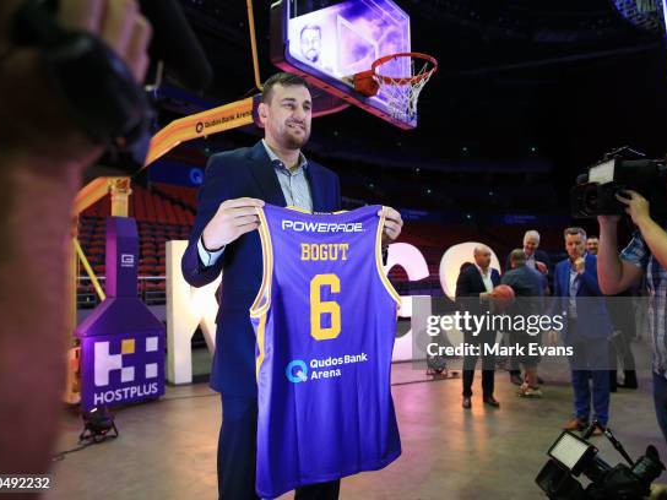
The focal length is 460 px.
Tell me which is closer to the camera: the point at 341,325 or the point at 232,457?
the point at 232,457

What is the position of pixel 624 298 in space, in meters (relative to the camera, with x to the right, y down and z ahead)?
(3.85, 0.64, 5.98)

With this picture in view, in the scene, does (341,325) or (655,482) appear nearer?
(341,325)

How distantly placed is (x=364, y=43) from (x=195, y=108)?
9.96 m

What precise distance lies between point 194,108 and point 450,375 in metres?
11.5

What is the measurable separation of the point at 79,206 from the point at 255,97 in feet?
8.59

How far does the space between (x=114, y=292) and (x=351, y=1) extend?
4.49 m

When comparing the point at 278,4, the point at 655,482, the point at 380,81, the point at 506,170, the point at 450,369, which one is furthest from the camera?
the point at 506,170

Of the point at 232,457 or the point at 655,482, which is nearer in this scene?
the point at 232,457

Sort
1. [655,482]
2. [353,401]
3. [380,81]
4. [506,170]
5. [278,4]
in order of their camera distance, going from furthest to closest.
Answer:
[506,170] > [380,81] > [278,4] > [655,482] > [353,401]

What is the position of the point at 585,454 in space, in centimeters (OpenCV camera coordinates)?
(117, 94, 210)

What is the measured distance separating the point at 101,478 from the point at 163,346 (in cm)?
226

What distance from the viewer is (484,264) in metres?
5.99

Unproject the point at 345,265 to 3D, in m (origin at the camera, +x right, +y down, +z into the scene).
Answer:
(0.05, 0.07, 2.07)

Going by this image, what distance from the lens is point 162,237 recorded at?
43.0 ft

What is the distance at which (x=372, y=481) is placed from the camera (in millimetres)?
3283

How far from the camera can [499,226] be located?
26845 mm

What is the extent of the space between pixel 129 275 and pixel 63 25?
17.4 feet

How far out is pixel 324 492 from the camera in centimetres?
190

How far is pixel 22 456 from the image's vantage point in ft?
1.20

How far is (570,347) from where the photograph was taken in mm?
4768

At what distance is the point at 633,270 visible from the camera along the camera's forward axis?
7.06ft

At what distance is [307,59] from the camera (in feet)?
15.4
